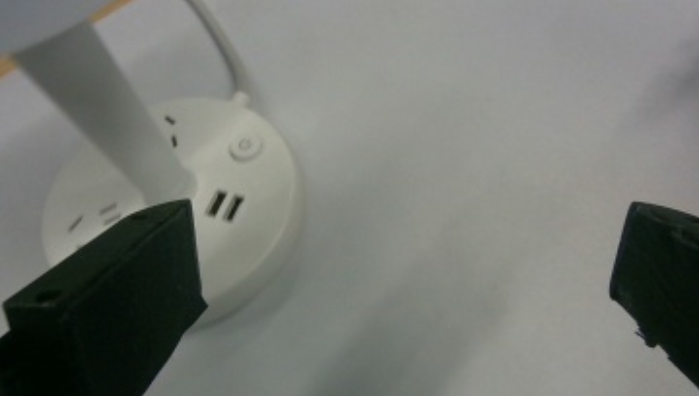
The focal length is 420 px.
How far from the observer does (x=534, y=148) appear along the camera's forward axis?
240 mm

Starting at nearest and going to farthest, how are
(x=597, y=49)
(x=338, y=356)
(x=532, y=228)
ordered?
(x=338, y=356)
(x=532, y=228)
(x=597, y=49)

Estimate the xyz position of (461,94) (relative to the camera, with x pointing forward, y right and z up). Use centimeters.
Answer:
(26.1, 7.0, 6.5)

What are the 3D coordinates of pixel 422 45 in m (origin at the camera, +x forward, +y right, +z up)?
(0.282, 0.049, 0.103)

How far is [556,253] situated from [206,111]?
7.58 inches

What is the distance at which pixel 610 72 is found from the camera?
0.877ft

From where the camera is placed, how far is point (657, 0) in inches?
11.78

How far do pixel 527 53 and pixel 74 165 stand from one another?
0.895 ft

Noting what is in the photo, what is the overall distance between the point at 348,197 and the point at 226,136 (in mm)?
69

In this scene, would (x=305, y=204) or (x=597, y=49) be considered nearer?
(x=305, y=204)

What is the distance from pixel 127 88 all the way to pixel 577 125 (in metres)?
0.24

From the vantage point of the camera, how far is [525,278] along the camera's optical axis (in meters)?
0.20

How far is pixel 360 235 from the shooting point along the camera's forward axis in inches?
8.53

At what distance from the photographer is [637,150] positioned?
9.35 inches

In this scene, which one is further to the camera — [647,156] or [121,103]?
[647,156]

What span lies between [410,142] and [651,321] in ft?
0.58

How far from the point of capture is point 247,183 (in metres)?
0.20

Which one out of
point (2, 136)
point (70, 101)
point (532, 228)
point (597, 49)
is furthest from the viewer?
point (597, 49)

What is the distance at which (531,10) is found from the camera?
0.30 meters

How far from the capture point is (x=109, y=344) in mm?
64

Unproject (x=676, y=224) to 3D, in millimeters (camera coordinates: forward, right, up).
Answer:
(72, 58, -5)

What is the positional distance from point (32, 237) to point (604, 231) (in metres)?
0.30

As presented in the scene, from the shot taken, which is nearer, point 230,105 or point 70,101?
point 70,101
